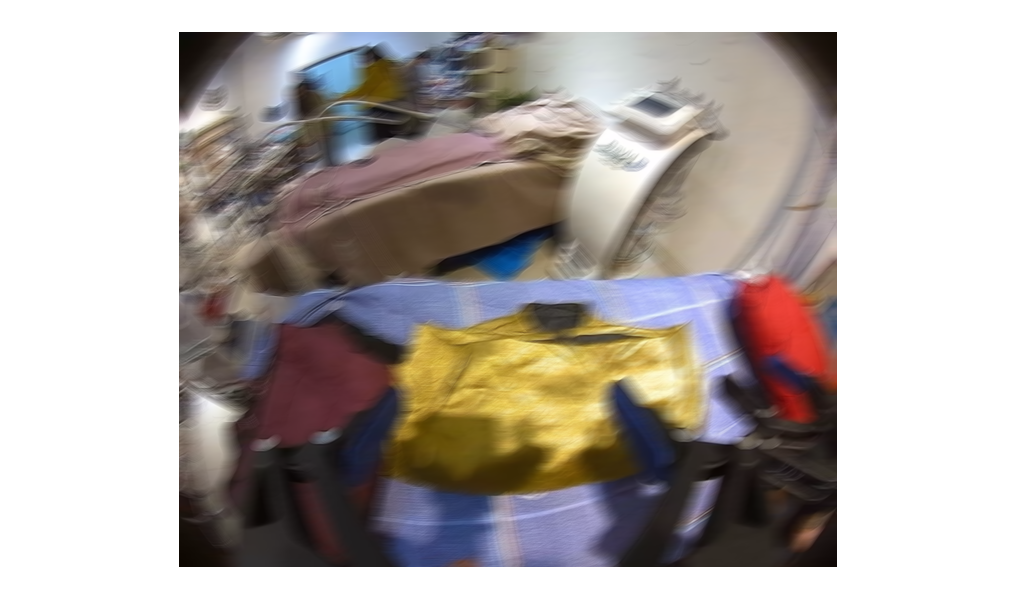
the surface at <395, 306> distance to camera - 49.8 centimetres
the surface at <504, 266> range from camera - 144.3 centimetres
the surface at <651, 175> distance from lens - 72.6 centimetres
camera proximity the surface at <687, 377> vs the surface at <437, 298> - The surface at <687, 377>
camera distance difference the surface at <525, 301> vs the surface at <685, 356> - 14.8 centimetres
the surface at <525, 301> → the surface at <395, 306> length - 27.6 centimetres
